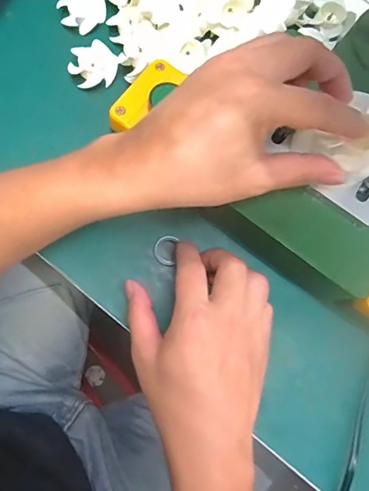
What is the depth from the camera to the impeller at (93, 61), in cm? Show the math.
Opposite edges: (67, 64), (119, 64)
Physical size across the line of sight ≈ 4.7 cm
Size in the image = 119 − 67 = 52 px
Focal length ≈ 420 px
Distance = focal length × physical size ÷ size in the image = 420 × 4.7 ÷ 52 = 38.0 cm
